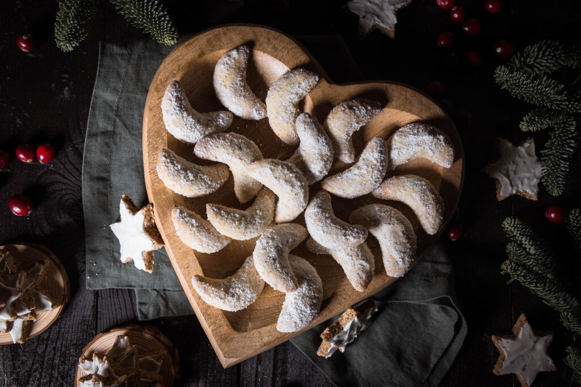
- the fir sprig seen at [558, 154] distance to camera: 38.1 cm
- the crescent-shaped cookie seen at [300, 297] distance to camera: 35.8 cm
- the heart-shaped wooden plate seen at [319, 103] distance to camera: 38.0 cm
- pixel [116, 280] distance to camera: 42.0 cm
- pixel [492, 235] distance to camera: 44.2 cm
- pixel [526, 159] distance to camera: 42.5 cm
